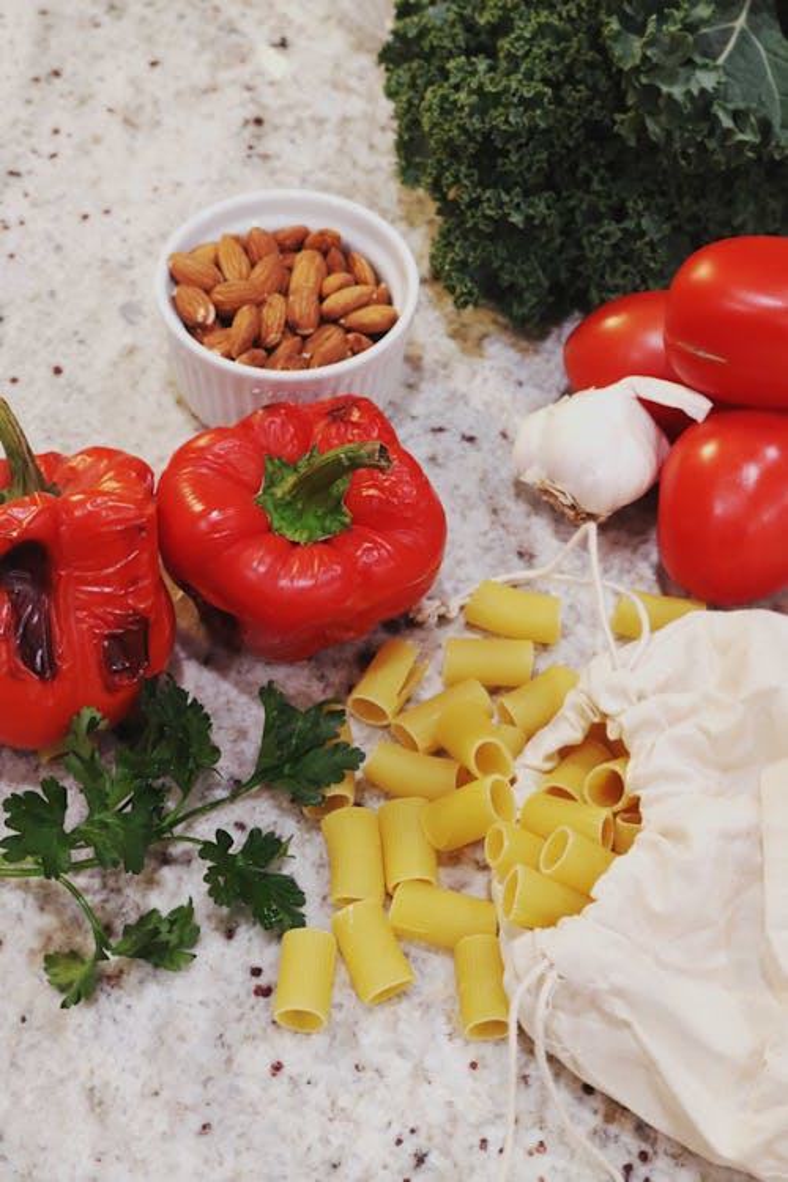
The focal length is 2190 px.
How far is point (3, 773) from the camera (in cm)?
68.3
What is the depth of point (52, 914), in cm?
65.7
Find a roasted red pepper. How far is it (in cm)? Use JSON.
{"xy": [300, 525], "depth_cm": 68.2}
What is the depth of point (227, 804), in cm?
68.2
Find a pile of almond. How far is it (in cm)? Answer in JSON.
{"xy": [281, 298], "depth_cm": 74.2}
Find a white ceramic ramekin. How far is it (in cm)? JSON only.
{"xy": [263, 385], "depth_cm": 72.8}
